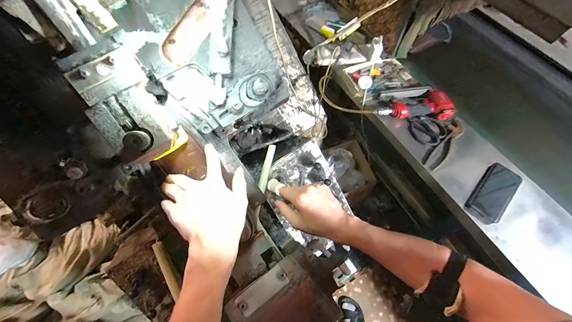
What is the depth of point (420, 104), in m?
0.844
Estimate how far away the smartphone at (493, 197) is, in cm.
73.0
